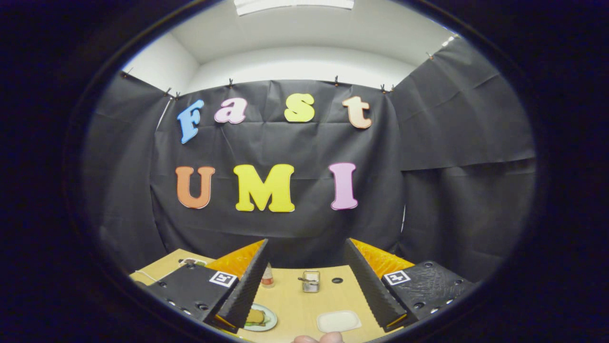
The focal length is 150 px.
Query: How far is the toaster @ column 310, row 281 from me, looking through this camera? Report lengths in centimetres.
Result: Roughly 49.4 cm.
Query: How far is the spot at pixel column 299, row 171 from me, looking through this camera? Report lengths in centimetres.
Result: Roughly 87.4 cm.
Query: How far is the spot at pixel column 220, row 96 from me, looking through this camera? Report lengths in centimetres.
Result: Roughly 85.9 cm.
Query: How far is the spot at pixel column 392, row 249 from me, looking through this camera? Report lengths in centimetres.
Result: Roughly 82.6 cm.
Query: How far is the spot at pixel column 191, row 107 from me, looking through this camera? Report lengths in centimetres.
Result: Roughly 81.5 cm.
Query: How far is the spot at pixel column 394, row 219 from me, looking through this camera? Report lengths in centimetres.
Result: Roughly 83.8 cm.
